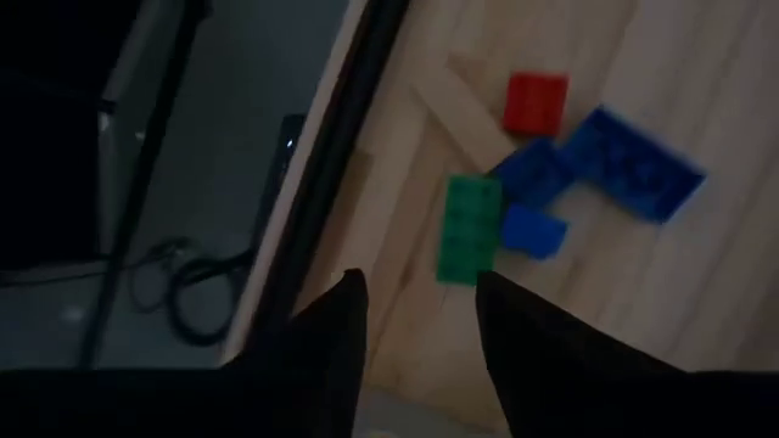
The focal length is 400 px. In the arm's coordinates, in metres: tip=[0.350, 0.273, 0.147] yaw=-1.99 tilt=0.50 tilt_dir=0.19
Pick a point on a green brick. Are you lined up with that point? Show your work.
Green brick: pixel (471, 228)
Spot straight below the gripper: (478, 264)
Error right in the image ≈ -0.002 m
Error up in the image ≈ 0.021 m
Image right, in the arm's axes = (cos(yaw), sin(yaw)) = (cos(-1.99), sin(-1.99)) = (-0.407, -0.913)
Image up, in the arm's axes = (-sin(yaw), cos(yaw)) = (0.913, -0.407)
Move = error right × image right + error up × image up = -0.002 × (-0.407, -0.913) + 0.021 × (0.913, -0.407) = (0.020, -0.007) m
New position = tip + move = (0.350, 0.273) + (0.020, -0.007) = (0.370, 0.266) m
Length of the move = √(0.020² + (-0.007)²) = 0.021 m
Lined up (within 0.02 m)? 0.021 ≥ 0.02, so no
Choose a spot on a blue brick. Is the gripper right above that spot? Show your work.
Blue brick: pixel (633, 164)
Spot straight below the gripper: (478, 264)
Error right in the image ≈ 0.082 m
Error up in the image ≈ 0.054 m
Image right, in the arm's axes = (cos(yaw), sin(yaw)) = (cos(-1.99), sin(-1.99)) = (-0.407, -0.913)
Image up, in the arm's axes = (-sin(yaw), cos(yaw)) = (0.913, -0.407)
Move = error right × image right + error up × image up = 0.082 × (-0.407, -0.913) + 0.054 × (0.913, -0.407) = (0.016, -0.097) m
New position = tip + move = (0.350, 0.273) + (0.016, -0.097) = (0.366, 0.176) m
Length of the move = √(0.016² + (-0.097)²) = 0.098 m
Lined up (within 0.02 m)? 0.098 ≥ 0.02, so no
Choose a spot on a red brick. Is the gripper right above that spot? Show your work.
Red brick: pixel (536, 102)
Spot straight below the gripper: (478, 264)
Error right in the image ≈ 0.035 m
Error up in the image ≈ 0.091 m
Image right, in the arm's axes = (cos(yaw), sin(yaw)) = (cos(-1.99), sin(-1.99)) = (-0.407, -0.913)
Image up, in the arm's axes = (-sin(yaw), cos(yaw)) = (0.913, -0.407)
Move = error right × image right + error up × image up = 0.035 × (-0.407, -0.913) + 0.091 × (0.913, -0.407) = (0.069, -0.069) m
New position = tip + move = (0.350, 0.273) + (0.069, -0.069) = (0.419, 0.204) m
Length of the move = √(0.069² + (-0.069)²) = 0.098 m
Lined up (within 0.02 m)? 0.098 ≥ 0.02, so no
